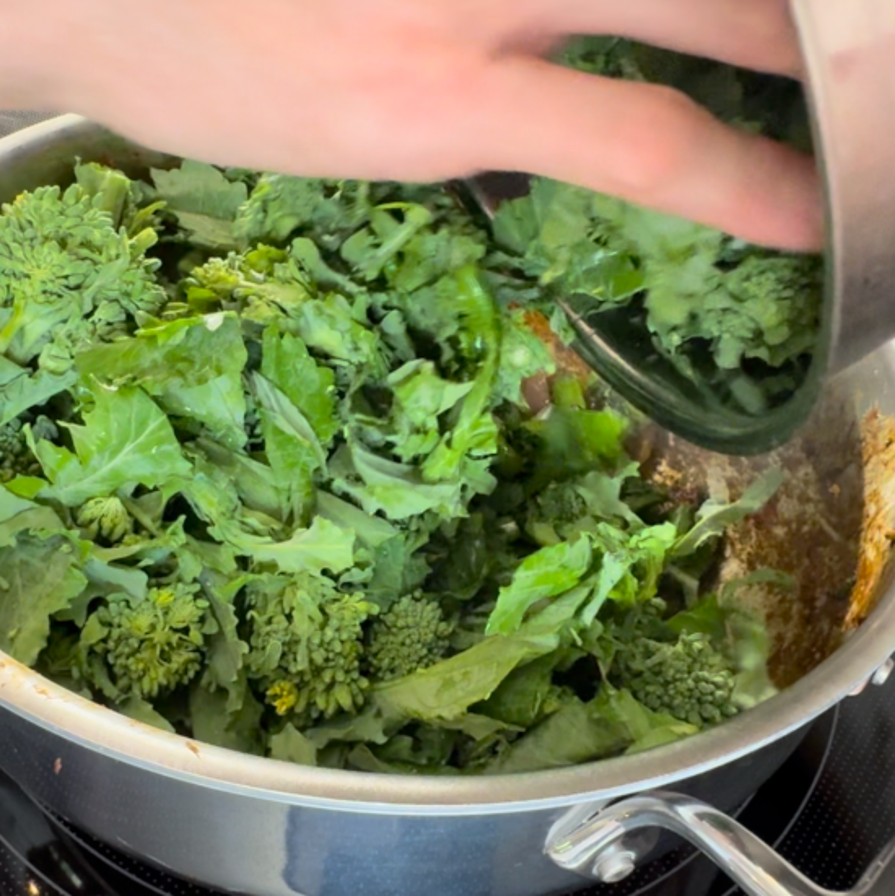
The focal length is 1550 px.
How distant is the broccoli rabe floret at (308, 648) from the broccoli rabe leaf at (459, 678)?
=> about 4.4cm
Let me know whether the broccoli rabe floret at (308, 648) exceeds 2cm in width.
=> yes
What's the camera depth reading for the broccoli rabe leaf at (459, 678)?
=> about 43.9cm
